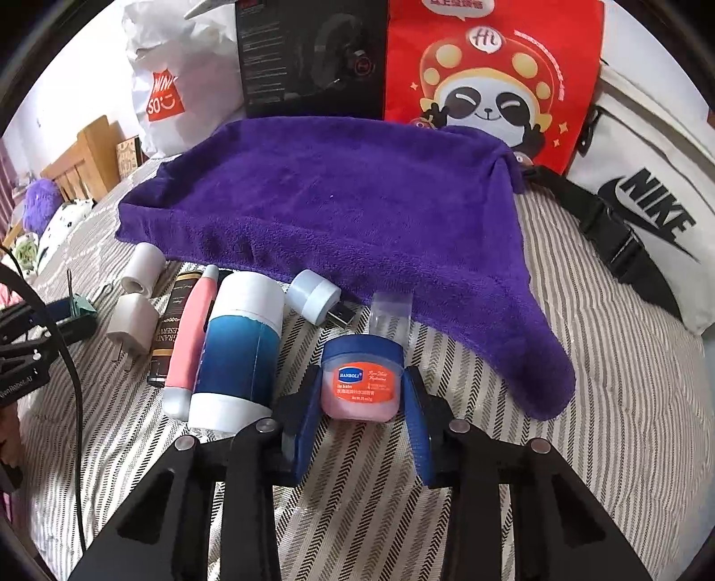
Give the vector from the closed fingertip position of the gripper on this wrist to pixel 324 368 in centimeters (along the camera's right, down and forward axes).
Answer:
(-1.8, -0.9, -1.5)

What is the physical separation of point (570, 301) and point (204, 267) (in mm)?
261

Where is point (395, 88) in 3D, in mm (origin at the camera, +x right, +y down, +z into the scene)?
(36, -239, 234)

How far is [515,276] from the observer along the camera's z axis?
4.50 inches

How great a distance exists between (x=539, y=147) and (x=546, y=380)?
268 millimetres

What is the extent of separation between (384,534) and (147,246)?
0.22 m

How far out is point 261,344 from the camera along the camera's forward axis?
106mm

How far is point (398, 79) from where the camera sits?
224 millimetres

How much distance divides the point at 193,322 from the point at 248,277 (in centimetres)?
3.8

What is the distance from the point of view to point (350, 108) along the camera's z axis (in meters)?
0.28

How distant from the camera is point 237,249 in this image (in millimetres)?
150

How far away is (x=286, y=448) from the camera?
70 millimetres

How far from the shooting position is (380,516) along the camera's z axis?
0.09 meters

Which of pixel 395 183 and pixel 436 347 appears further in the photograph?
pixel 395 183

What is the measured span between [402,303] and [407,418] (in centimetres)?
5.5

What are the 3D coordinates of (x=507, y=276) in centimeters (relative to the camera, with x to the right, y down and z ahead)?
(6.7, -1.3, 11.5)

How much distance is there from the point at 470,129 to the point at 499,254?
17.7 cm

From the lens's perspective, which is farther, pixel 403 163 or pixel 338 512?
pixel 403 163

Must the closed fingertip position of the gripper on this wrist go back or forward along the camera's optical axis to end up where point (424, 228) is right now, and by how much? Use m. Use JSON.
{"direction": "forward", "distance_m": 0.057}

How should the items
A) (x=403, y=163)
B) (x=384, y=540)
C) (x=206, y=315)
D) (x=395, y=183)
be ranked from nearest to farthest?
(x=384, y=540), (x=206, y=315), (x=395, y=183), (x=403, y=163)

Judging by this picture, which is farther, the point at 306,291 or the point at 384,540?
the point at 306,291

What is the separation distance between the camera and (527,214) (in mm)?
215

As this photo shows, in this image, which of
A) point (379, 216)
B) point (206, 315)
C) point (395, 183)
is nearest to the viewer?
point (206, 315)

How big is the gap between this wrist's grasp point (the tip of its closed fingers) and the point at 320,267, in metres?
0.06

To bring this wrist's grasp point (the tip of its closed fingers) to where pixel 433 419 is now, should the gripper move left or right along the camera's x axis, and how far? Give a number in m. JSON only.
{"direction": "right", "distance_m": 0.022}

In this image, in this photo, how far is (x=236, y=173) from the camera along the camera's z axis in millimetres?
246

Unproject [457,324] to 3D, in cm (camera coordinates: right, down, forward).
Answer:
(4.7, 1.0, 13.1)
